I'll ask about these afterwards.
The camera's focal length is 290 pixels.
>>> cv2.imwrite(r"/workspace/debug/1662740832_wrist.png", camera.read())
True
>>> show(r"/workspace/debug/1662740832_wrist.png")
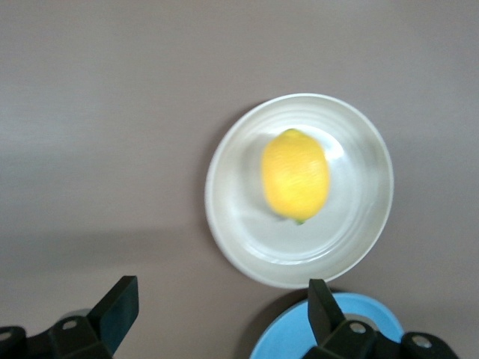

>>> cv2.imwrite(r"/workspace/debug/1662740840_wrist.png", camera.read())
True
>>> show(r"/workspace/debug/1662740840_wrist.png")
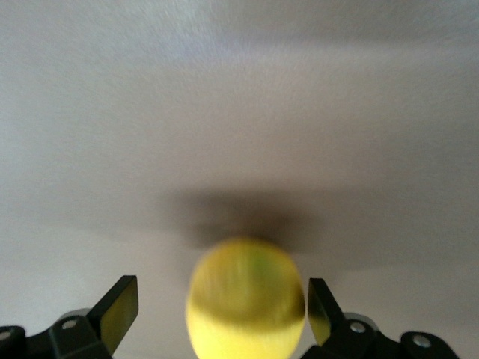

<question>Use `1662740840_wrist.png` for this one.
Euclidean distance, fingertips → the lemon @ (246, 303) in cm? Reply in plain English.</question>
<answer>approx 3.6 centimetres</answer>
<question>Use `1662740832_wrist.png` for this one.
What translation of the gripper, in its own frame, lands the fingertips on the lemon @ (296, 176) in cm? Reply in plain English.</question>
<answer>It's 5.6 centimetres to the right, 6.1 centimetres up and 8.6 centimetres forward.</answer>
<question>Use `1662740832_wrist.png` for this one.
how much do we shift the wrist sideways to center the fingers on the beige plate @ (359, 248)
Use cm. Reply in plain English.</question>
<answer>Approximately 13.9 centimetres to the right.</answer>
